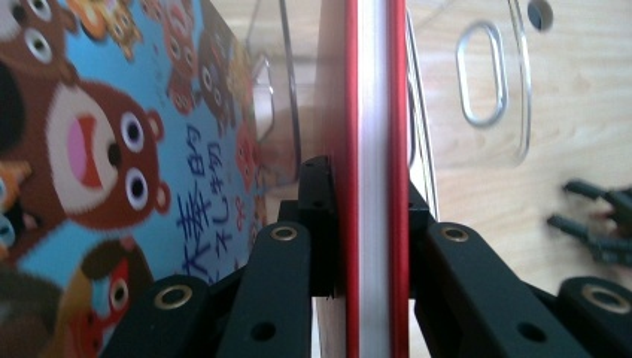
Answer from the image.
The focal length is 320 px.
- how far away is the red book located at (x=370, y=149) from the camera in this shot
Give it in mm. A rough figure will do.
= 70
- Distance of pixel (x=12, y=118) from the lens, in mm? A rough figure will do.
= 65
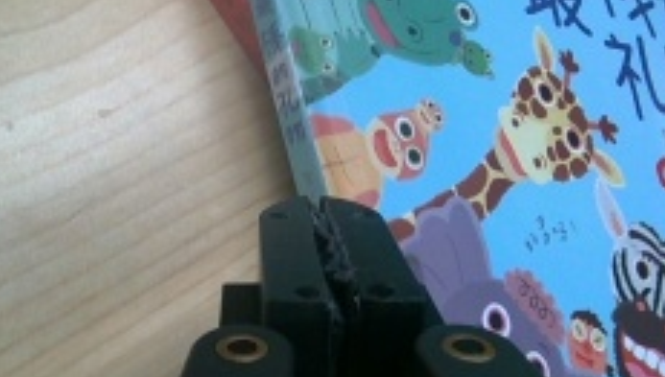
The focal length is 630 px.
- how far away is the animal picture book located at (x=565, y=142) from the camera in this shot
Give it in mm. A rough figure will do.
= 194
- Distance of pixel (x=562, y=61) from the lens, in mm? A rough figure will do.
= 204
